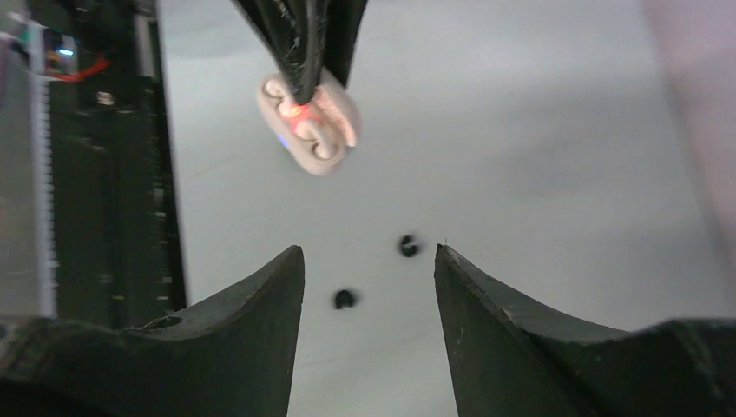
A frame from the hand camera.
(1) distance from point column 124, row 117 to point column 154, row 257 in inches?
Solution: 6.8
(2) What's the camera depth reading for point column 619, row 348 in inches?
Solution: 1.7
(3) camera to the black earbuds at column 345, row 300 distance pls
Measure in inches.
Solution: 17.3
